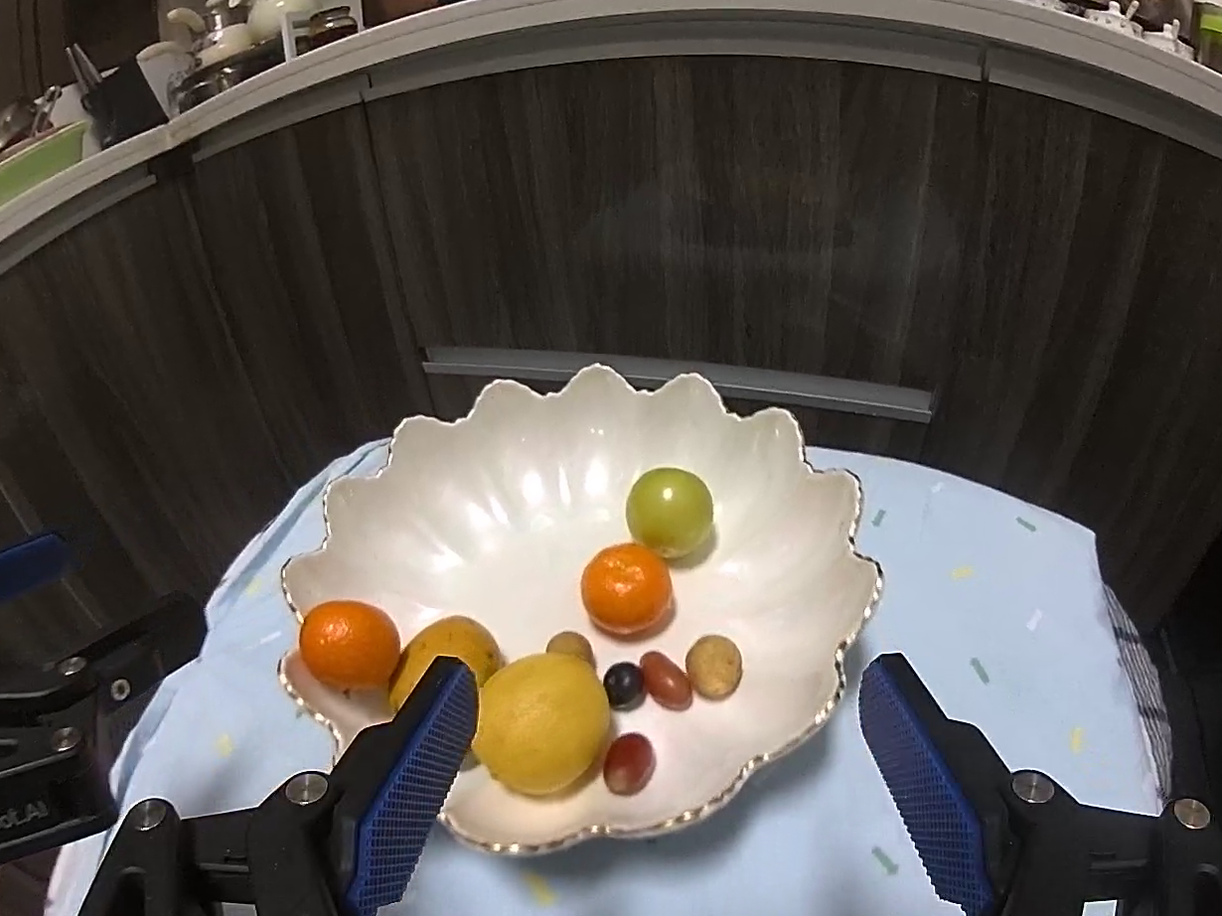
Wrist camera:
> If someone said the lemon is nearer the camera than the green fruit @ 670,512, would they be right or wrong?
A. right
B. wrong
A
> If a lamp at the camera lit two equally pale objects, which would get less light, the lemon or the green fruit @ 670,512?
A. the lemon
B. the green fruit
B
